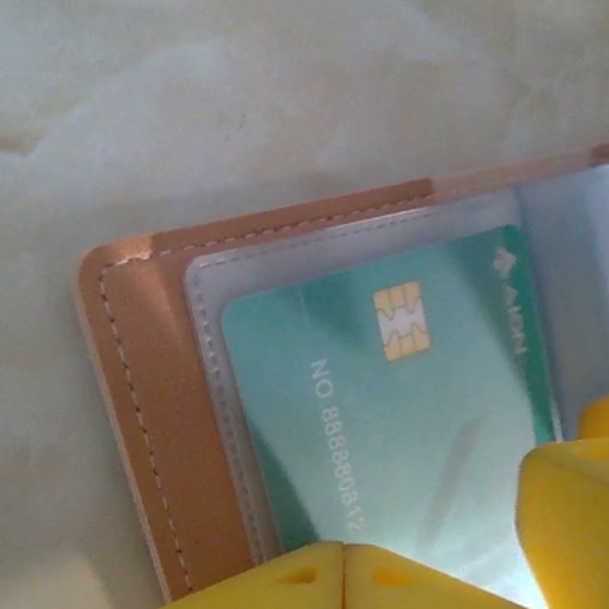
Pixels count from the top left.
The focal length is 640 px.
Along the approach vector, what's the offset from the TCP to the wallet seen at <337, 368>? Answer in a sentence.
The wallet seen at <337, 368> lies ahead of the gripper tips, along the gripper axis, by 1.5 cm.

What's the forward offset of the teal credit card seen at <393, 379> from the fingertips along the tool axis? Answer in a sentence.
The forward offset of the teal credit card seen at <393, 379> from the gripper's fingertips along the approach axis is 1.9 cm.

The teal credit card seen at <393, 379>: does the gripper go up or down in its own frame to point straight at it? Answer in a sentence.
For pointing at the teal credit card seen at <393, 379>, the required vertical shift in the tool frame is up.

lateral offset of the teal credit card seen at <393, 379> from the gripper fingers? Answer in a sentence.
The lateral shift required before the jaws line up with the teal credit card seen at <393, 379> is 0.8 cm right.

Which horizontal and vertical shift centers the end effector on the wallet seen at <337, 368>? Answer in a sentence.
Before approaching the wallet seen at <337, 368>, the arm must first move 0.1 cm left and 2.7 cm up.

